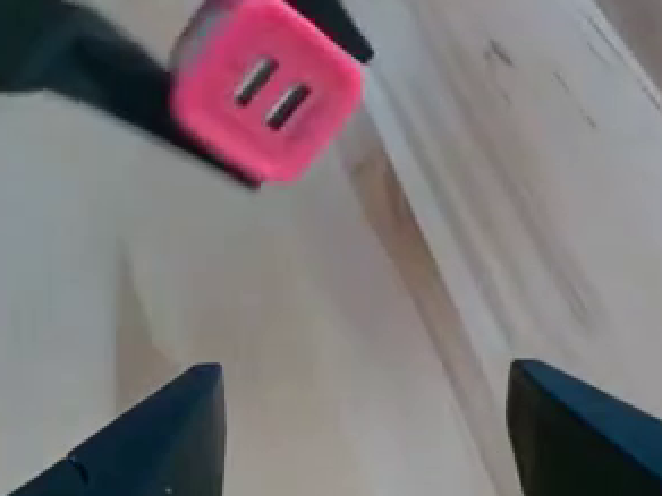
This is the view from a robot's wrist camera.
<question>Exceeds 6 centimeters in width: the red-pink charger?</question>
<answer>no</answer>
